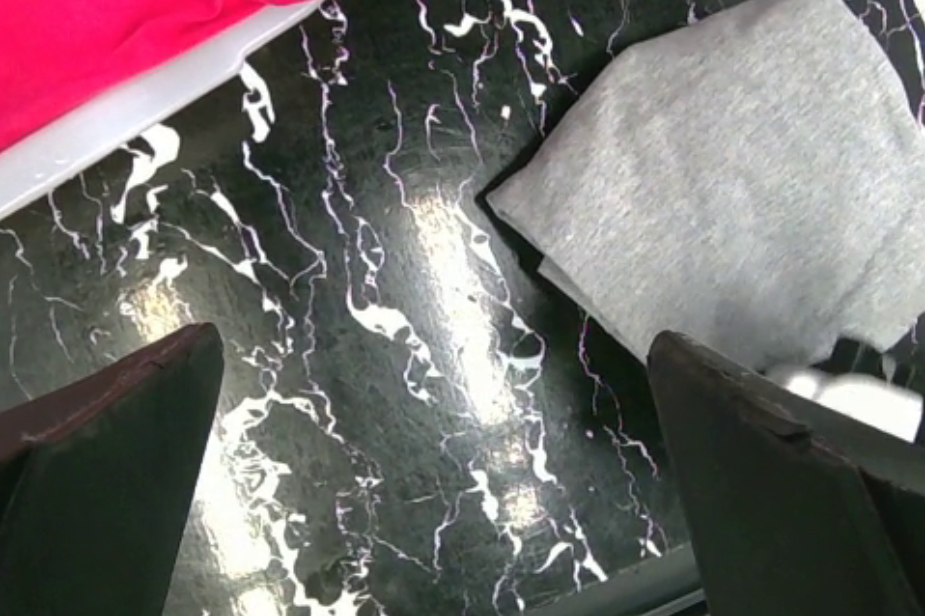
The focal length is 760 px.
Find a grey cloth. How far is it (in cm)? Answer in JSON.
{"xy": [736, 192], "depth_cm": 36.0}
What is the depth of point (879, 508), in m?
0.07
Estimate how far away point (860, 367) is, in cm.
30.5
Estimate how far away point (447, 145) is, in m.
0.38
